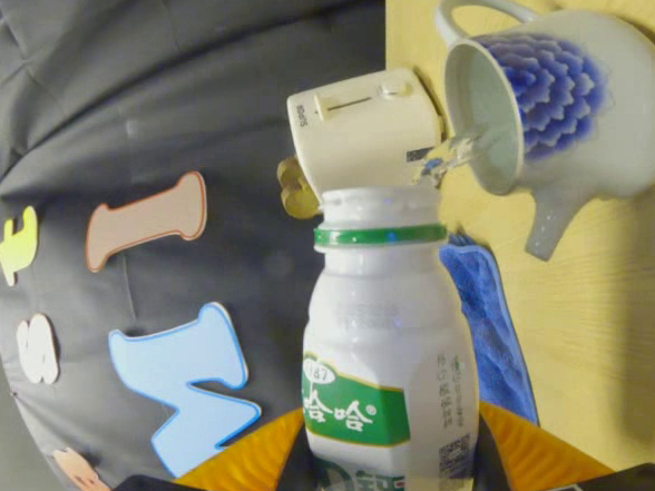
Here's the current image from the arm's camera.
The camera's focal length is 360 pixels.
Q1. Which is closer to the camera if you compare the surface at x=292, y=18 and the tipped bottle located at x=390, y=370?
A1. the tipped bottle located at x=390, y=370

Q2. For this image, is the toaster located at x=364, y=128 less than 200 mm away from the camera? (Y/N)
A2. N

Q3. In this image, which is closer: the surface at x=648, y=351 or the blue cloth located at x=494, y=321?
A3. the surface at x=648, y=351

